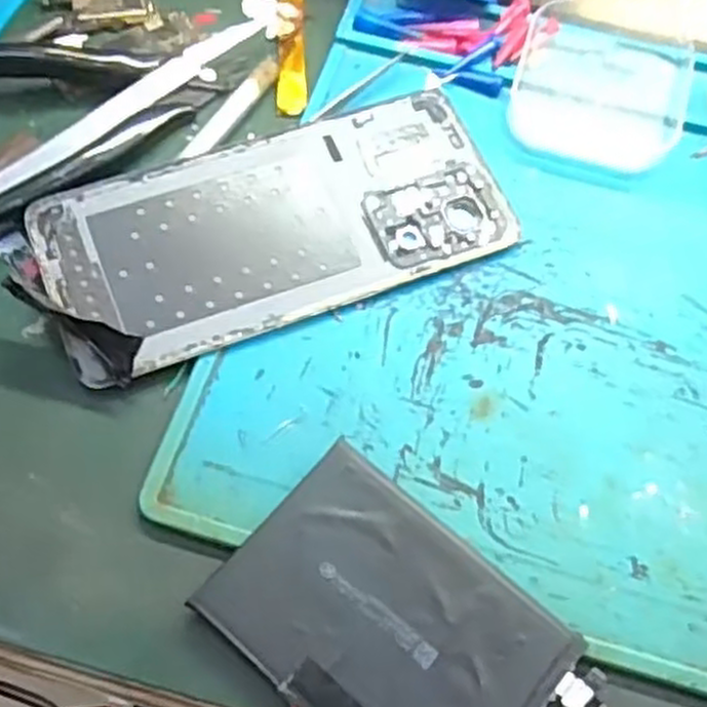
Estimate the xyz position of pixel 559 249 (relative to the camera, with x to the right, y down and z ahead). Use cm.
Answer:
(7.3, -3.6, 28.8)

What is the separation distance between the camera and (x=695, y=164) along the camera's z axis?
12.25 inches

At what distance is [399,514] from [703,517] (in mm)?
92

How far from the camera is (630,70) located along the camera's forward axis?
1.067ft

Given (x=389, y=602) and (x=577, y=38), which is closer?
(x=389, y=602)

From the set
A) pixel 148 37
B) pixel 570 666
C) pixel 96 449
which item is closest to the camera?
pixel 570 666

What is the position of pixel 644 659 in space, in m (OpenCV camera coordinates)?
(0.079, 0.083, 0.221)

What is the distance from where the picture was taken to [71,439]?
0.243 metres

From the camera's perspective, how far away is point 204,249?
27.0cm

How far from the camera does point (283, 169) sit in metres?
0.286

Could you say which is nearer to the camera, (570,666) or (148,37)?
(570,666)

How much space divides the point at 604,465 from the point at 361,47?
18.9 centimetres

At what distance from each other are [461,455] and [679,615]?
0.246ft

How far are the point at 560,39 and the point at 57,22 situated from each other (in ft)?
0.662

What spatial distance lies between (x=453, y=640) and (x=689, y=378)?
119 mm

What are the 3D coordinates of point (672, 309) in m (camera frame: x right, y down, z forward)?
(0.109, -0.015, 0.280)

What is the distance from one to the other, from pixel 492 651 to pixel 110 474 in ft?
0.393

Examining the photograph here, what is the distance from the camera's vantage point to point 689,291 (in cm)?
28.4

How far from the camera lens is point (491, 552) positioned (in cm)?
23.3

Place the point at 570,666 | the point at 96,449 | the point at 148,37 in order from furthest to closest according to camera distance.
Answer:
the point at 148,37, the point at 96,449, the point at 570,666

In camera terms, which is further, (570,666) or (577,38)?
(577,38)

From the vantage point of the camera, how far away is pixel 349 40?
0.327 metres

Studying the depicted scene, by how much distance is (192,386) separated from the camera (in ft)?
0.825
